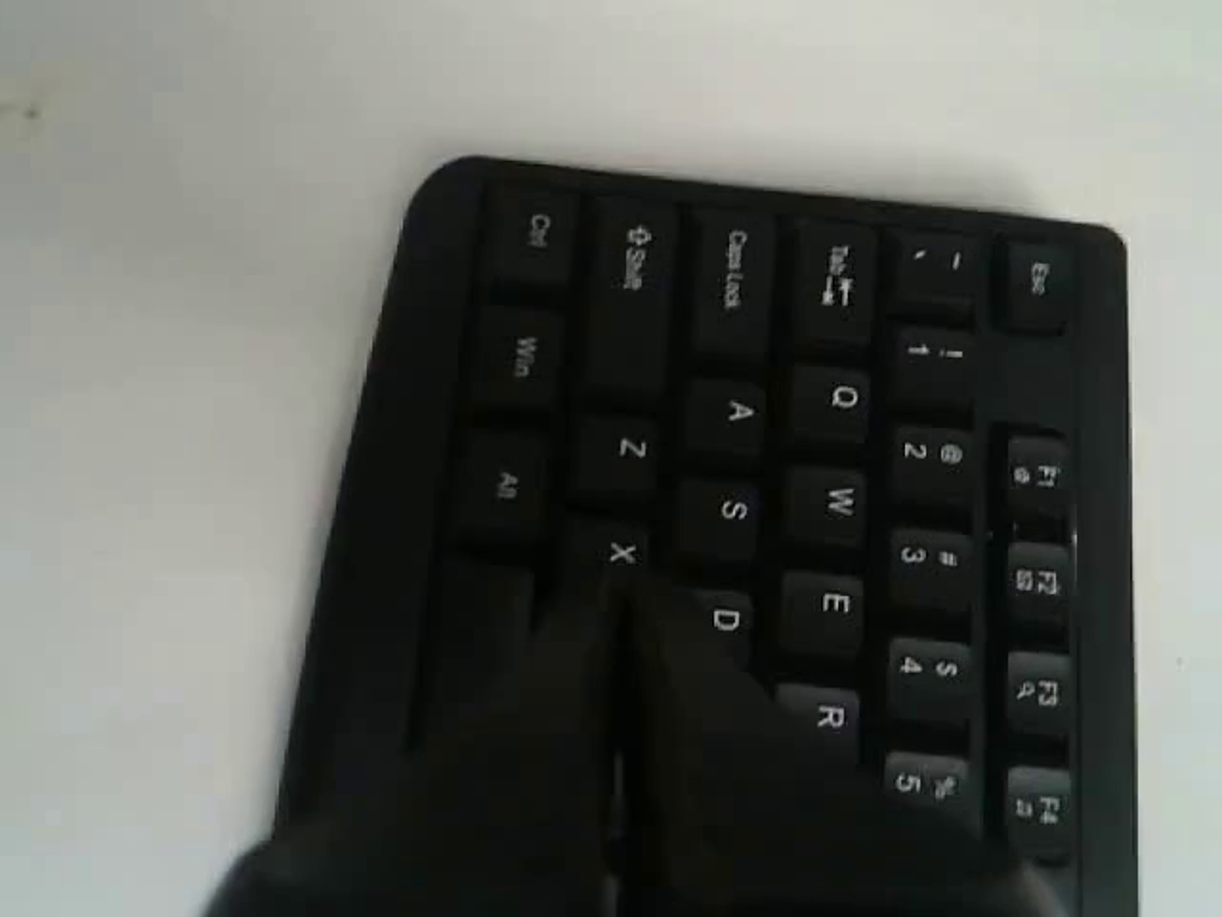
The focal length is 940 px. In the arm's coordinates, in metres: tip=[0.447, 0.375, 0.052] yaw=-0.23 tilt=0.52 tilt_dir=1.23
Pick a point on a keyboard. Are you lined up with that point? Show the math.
Keyboard: pixel (842, 411)
Going straight down, the gripper lands at: (594, 647)
Error right in the image ~ 0.042 m
Error up in the image ~ 0.043 m
Image right, in the arm's axes = (cos(yaw), sin(yaw)) = (cos(-0.23), sin(-0.23)) = (0.974, -0.228)
Image up, in the arm's axes = (-sin(yaw), cos(yaw)) = (0.228, 0.974)
Move = error right * image right + error up * image up = 0.042 * (0.974, -0.228) + 0.043 * (0.228, 0.974) = (0.051, 0.032) m
Goal = tip + move = (0.447, 0.375) + (0.051, 0.032) = (0.498, 0.407) m
Distance to move = sqrt(0.051**2 + 0.032**2) = 0.060 m
Lined up (within 0.02 m)? 0.060 >= 0.02, so no
